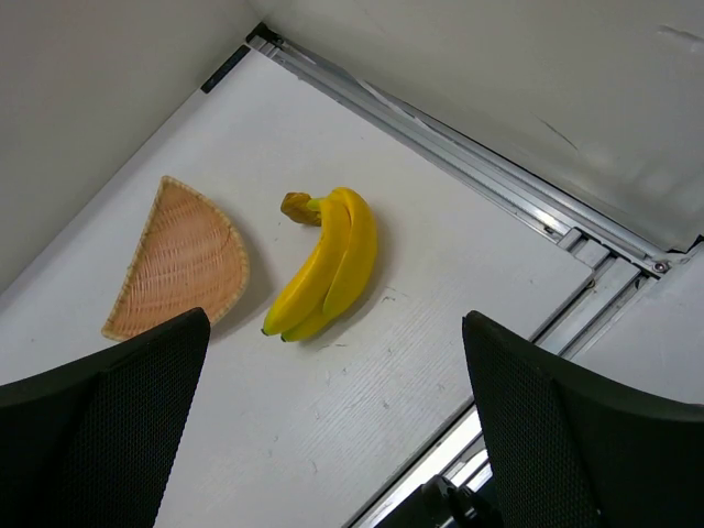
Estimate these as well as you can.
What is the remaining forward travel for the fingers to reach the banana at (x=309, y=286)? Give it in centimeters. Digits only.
16.8
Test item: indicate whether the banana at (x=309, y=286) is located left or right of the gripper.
left
